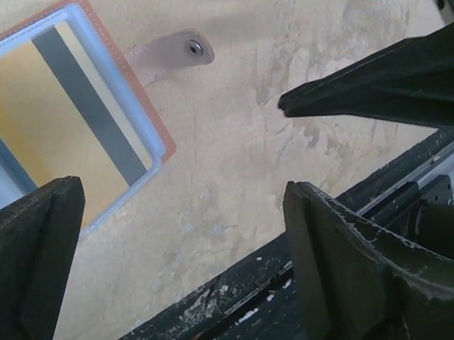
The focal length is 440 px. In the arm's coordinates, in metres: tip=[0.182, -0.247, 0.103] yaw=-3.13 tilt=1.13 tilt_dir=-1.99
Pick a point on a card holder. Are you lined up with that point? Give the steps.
Card holder: pixel (33, 115)
Going straight down, the gripper lands at: (64, 183)
Error right in the image ~ -0.025 m
Error up in the image ~ 0.030 m
Image right, in the arm's axes = (cos(yaw), sin(yaw)) = (cos(-3.13), sin(-3.13)) = (-1.000, -0.012)
Image up, in the arm's axes = (-sin(yaw), cos(yaw)) = (0.012, -1.000)
Move = error right * image right + error up * image up = -0.025 * (-1.000, -0.012) + 0.030 * (0.012, -1.000) = (0.025, -0.030) m
New position = tip + move = (0.182, -0.247) + (0.025, -0.030) = (0.207, -0.277) m
Length of the move = sqrt(0.025**2 + (-0.030)**2) = 0.039 m
Lined up (within 0.02 m)? 0.039 >= 0.02, so no
